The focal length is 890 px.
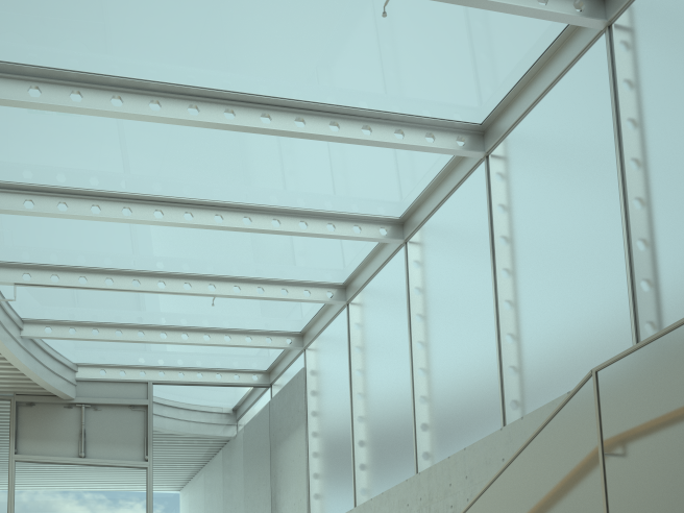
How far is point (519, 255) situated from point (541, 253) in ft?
1.08

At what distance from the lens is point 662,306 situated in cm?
600

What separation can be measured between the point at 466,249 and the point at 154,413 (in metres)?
6.65

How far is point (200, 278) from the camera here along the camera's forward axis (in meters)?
10.9

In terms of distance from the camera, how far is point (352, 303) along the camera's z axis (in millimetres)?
11351

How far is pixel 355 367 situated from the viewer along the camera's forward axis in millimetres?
10983

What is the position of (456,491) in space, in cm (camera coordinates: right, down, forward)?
(107, 209, 801)

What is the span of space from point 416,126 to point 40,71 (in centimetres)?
314

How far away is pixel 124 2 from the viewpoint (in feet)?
22.3

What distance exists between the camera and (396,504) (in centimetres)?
918

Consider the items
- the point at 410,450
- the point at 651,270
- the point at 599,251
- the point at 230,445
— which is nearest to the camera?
the point at 651,270

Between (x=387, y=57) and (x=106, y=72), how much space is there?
214 cm

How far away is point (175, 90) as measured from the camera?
7.69m

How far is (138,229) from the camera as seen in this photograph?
383 inches

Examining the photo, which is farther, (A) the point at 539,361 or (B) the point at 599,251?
(A) the point at 539,361

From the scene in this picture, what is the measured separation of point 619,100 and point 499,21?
1.11 metres

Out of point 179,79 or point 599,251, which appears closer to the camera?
point 599,251

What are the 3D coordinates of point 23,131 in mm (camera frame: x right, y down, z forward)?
(-2652, -984, 7983)

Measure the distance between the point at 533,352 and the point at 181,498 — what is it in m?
7.47

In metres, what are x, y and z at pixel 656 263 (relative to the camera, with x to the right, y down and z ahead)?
(2.05, 0.07, 6.16)

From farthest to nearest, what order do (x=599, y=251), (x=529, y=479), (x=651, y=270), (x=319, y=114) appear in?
1. (x=319, y=114)
2. (x=599, y=251)
3. (x=651, y=270)
4. (x=529, y=479)

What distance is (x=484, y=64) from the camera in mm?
7867

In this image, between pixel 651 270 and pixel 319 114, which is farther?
pixel 319 114
